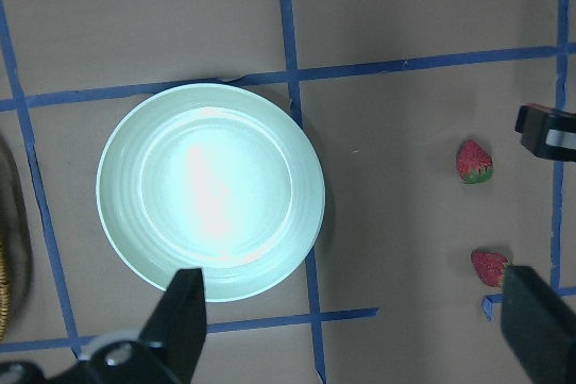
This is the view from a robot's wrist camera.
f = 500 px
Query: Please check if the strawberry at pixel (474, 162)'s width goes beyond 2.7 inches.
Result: No
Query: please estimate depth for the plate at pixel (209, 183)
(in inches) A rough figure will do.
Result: 18 inches
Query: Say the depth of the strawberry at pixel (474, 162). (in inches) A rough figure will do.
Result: 17 inches
